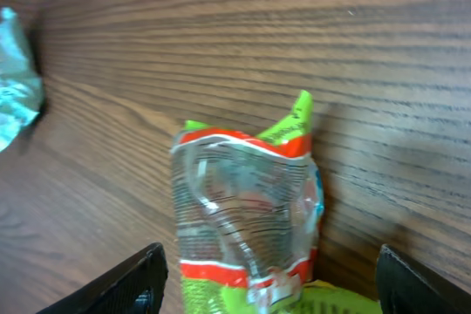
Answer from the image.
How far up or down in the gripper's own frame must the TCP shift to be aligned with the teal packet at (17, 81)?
up: 0.9 inches

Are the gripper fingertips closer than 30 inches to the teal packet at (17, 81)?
yes

